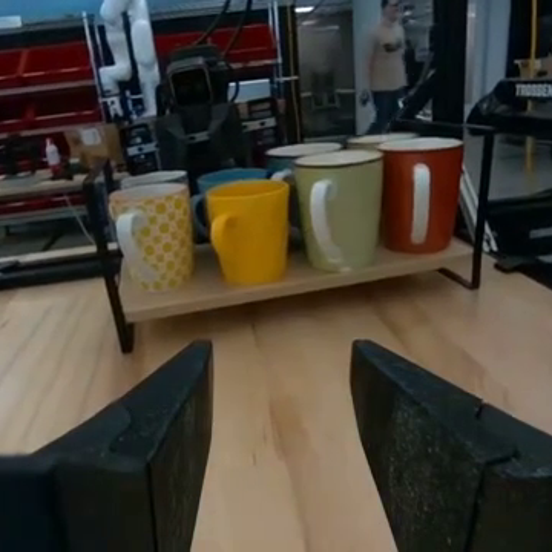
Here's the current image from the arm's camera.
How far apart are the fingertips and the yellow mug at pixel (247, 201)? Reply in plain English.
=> The straight-line distance between the gripper tips and the yellow mug at pixel (247, 201) is 40 centimeters.
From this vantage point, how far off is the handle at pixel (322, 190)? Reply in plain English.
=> Along the camera's viewing axis, the handle at pixel (322, 190) is 51 centimeters out.
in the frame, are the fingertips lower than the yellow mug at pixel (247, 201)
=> Yes.
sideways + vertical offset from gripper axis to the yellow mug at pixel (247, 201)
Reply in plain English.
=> In the end effector's frame, pointing the fingers straight at the yellow mug at pixel (247, 201) calls for a shift of 1 centimeter to the left and 4 centimeters down.
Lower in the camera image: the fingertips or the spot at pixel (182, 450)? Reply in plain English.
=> The spot at pixel (182, 450) is lower in the camera image.
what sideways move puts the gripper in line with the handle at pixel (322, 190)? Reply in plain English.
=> Seen from the wrist camera, the handle at pixel (322, 190) is offset from the fingertips by 7 centimeters to the right.
